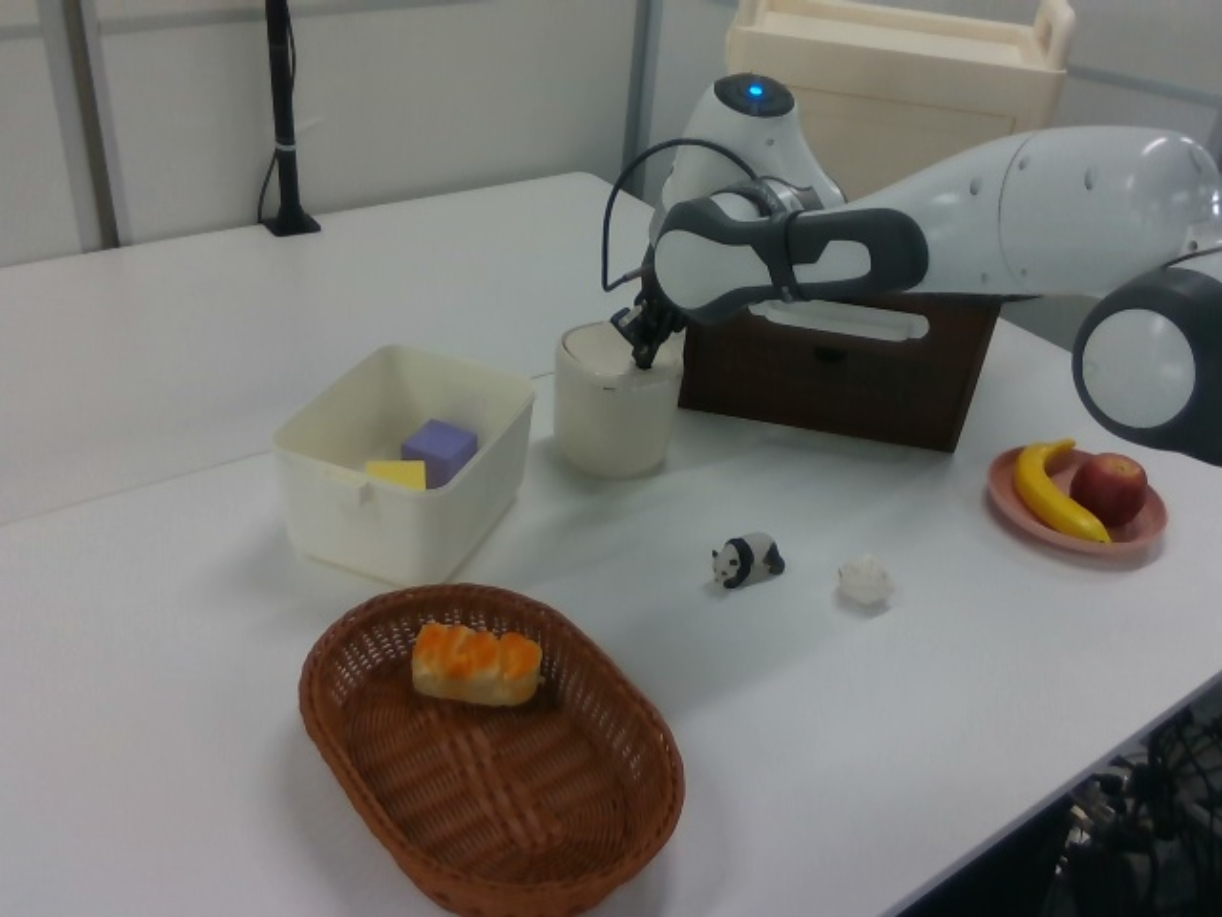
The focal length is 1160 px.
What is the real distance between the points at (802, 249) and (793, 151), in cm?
15.3
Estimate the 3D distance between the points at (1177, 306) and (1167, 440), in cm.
7.6
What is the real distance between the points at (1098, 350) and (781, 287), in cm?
27.0
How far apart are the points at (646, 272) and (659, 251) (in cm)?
18.5
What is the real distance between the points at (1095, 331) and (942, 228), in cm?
15.5
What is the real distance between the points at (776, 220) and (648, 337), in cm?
35.2
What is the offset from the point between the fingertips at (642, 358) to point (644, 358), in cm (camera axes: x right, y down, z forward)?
0.2, 0.1, -1.6
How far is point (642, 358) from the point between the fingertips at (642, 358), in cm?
2.0
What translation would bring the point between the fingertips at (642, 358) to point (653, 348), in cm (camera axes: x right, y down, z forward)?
1.1, -0.7, -3.2
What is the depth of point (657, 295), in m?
1.13
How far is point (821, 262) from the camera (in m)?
0.84
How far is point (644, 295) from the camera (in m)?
1.14
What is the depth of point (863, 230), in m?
0.81
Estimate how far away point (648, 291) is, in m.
1.14
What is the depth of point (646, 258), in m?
1.13
